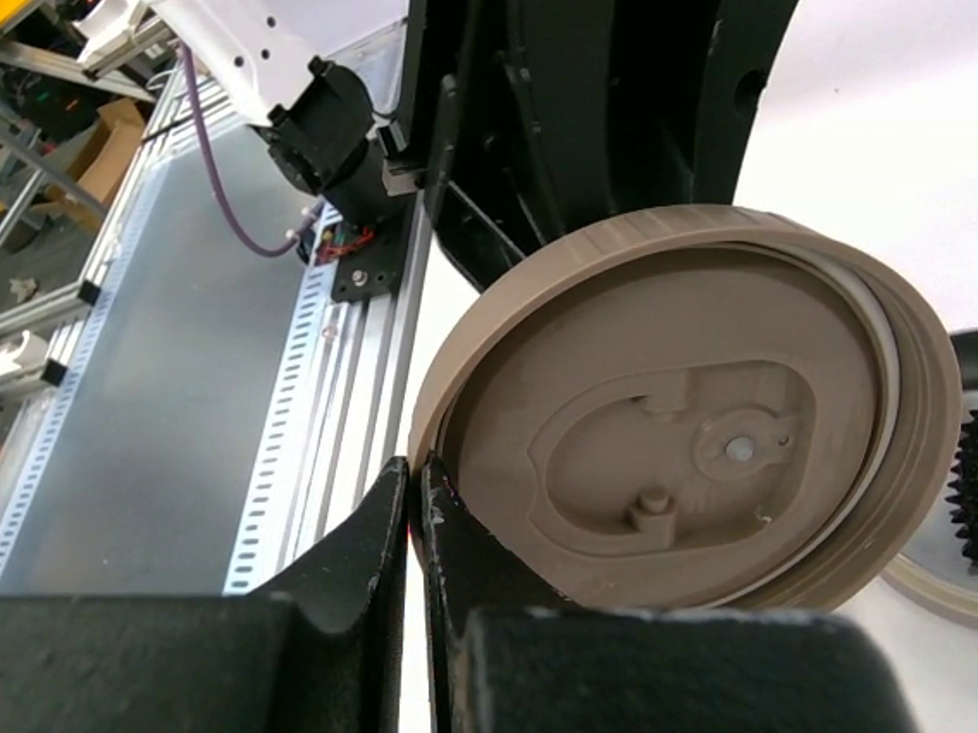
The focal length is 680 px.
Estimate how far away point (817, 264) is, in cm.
13.4
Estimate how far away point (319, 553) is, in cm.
9.6
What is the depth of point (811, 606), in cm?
16.6
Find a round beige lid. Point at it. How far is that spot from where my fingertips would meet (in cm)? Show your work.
Where the fingertips would meet: at (413, 476), depth: about 14.9 cm
Round beige lid: at (696, 408), depth: about 15.2 cm
Forward = object depth - fingertip depth = 15.2 - 14.9 = 0.3 cm
Right of the fingertips: about 6.4 cm
Down from the fingertips: about -1.5 cm
Total distance = sqrt(forward^2 + right^2 + down^2) = sqrt(0.3^2 + 6.4^2 + (-1.5)^2) = 6.6 cm
